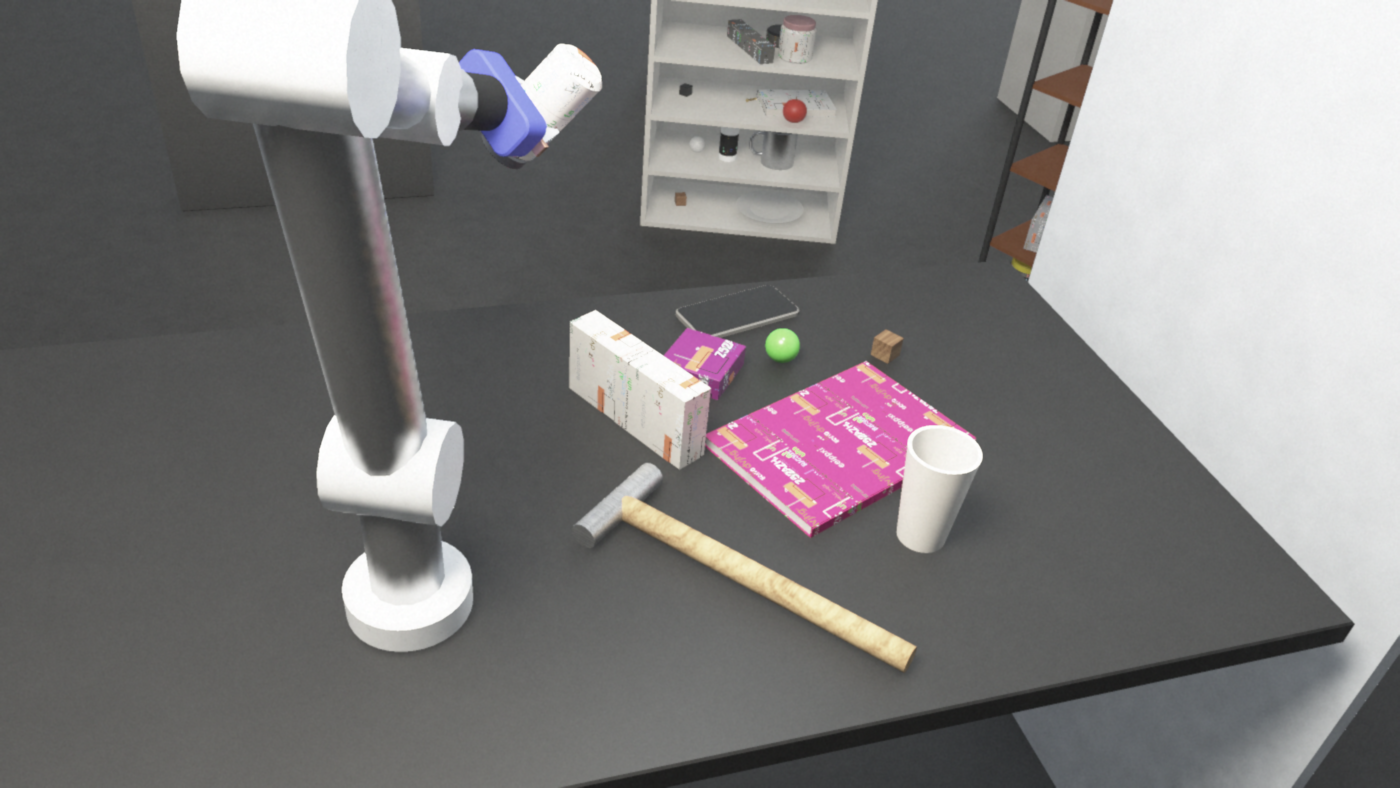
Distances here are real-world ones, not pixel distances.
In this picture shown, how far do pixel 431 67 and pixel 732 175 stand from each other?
1.932m

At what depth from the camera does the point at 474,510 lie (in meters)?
1.055

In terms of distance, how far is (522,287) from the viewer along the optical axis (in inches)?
104.23

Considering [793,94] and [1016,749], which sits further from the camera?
[793,94]

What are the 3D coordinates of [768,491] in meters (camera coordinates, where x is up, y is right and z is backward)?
(-0.097, 0.068, -1.095)

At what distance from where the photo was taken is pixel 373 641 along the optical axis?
90.9 cm

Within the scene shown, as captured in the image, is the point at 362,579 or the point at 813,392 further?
the point at 813,392

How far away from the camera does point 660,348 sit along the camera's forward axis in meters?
1.293

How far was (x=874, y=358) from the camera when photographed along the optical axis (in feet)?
4.300

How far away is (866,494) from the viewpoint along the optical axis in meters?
1.097

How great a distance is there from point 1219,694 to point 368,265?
3.650 feet

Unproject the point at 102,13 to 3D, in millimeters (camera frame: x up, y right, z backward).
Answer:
(1333, -2094, -3837)

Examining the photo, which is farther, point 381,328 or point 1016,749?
point 1016,749

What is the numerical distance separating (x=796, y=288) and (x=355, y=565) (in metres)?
0.701

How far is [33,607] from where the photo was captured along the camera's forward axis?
923 millimetres

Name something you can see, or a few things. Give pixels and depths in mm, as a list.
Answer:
- cup (934,487): 996 mm
- hammer (734,566): 993 mm

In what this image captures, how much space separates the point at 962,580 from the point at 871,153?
2567 millimetres

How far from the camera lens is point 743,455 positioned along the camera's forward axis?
113.0 centimetres
